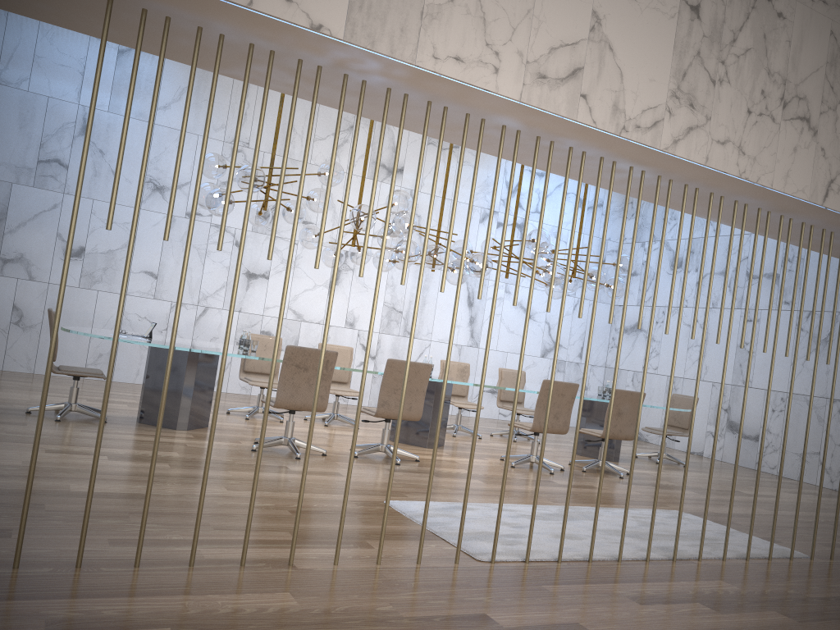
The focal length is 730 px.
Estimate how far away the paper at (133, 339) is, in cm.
669.4
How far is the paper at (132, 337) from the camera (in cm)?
689.6
